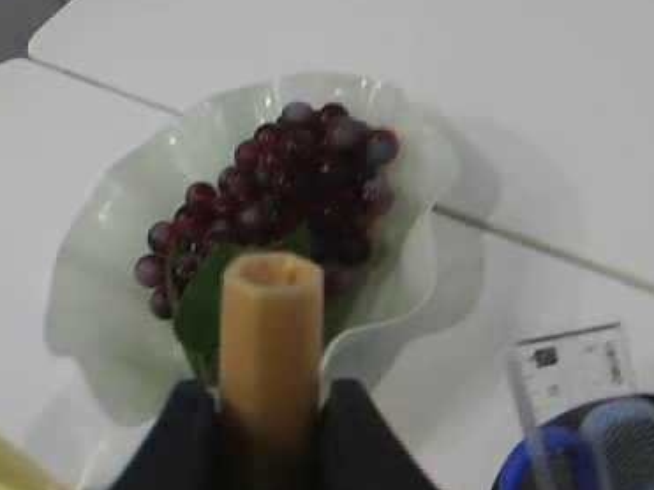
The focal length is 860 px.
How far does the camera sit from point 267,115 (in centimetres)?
50.2

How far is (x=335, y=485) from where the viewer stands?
97 millimetres

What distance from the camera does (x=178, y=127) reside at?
20.07 inches

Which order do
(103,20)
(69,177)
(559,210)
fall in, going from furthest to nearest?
1. (103,20)
2. (69,177)
3. (559,210)

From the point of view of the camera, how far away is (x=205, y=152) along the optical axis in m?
0.514

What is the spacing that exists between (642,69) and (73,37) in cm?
48.5

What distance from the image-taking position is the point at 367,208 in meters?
0.429

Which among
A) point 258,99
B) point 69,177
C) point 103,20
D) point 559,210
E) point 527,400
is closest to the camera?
point 527,400

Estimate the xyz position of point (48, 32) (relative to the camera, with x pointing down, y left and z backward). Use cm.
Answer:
(-19.4, 25.4, -77.2)

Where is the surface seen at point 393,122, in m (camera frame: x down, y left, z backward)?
(-0.063, -0.034, -0.447)

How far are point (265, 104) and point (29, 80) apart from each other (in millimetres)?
316

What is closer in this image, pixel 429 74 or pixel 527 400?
pixel 527 400

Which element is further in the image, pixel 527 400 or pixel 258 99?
pixel 258 99

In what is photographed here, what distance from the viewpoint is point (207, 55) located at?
2.129ft

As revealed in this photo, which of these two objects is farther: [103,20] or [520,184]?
[103,20]

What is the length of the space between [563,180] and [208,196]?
0.615ft

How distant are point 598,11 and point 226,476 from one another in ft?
1.553

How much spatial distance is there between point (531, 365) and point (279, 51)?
0.431 meters

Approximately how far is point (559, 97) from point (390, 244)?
0.132 meters

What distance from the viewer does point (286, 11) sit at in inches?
25.38

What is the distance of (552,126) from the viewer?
0.473 meters

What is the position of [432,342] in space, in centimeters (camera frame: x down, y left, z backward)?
(4.6, -4.9, -41.2)

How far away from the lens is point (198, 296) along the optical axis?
0.377 metres
